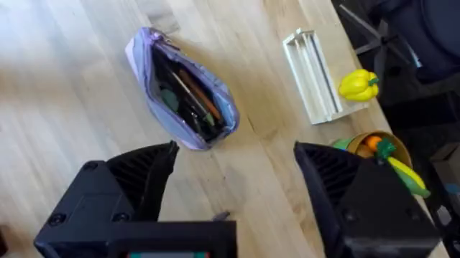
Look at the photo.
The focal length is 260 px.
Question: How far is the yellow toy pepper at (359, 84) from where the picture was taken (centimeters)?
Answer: 46.8

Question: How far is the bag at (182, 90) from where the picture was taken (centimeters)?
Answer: 42.4

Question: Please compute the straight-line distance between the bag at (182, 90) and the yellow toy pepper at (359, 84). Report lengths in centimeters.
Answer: 30.8

